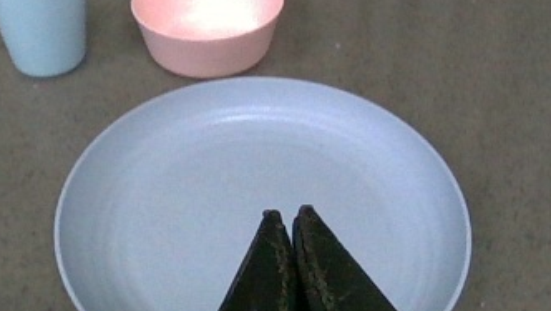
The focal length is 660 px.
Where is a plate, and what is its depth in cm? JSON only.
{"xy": [161, 203], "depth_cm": 38.5}
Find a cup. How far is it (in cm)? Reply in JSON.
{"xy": [47, 12], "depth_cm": 46.4}
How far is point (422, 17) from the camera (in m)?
0.57
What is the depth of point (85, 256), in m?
0.34
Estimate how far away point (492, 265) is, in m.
0.36
